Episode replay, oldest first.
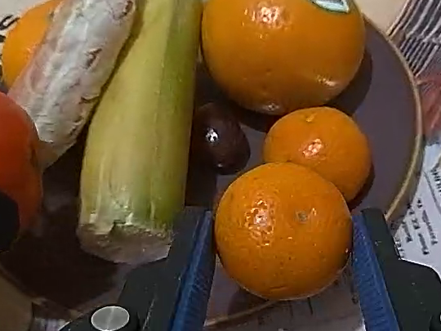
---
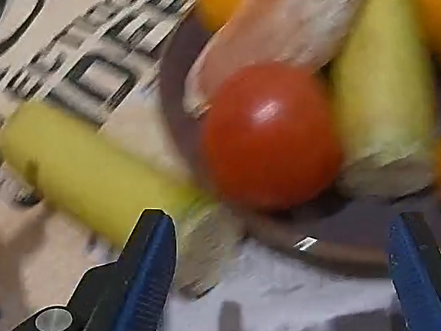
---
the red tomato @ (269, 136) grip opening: 4.4 cm.
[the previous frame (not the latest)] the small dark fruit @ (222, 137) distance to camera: 19.3 cm.
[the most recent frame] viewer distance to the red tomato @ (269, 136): 15.3 cm.
